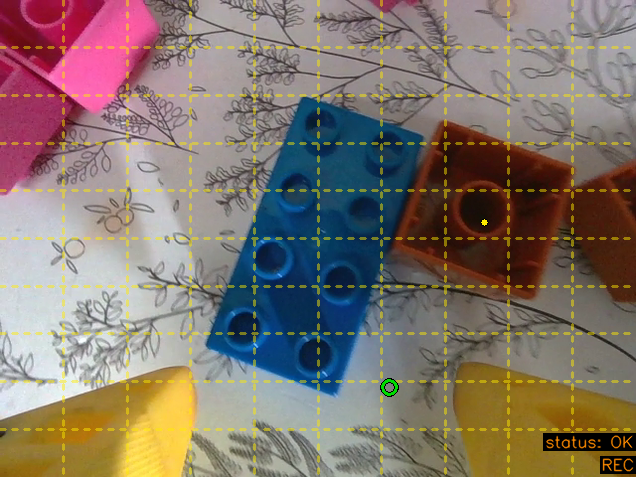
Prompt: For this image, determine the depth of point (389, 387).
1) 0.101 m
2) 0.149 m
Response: 1

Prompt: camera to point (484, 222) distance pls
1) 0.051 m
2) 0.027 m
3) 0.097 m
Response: 3

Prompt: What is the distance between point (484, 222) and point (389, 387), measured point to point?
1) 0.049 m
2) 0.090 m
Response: 1

